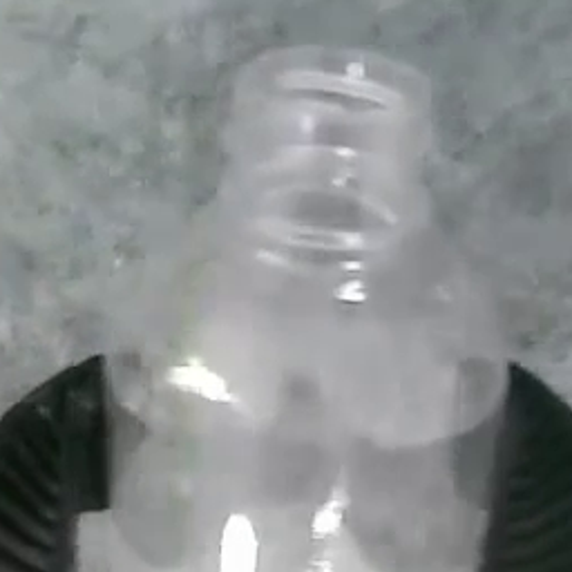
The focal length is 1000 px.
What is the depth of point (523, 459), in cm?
11.1
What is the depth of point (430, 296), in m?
0.128
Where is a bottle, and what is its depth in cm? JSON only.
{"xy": [311, 363], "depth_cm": 12.9}
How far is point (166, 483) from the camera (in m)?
0.131
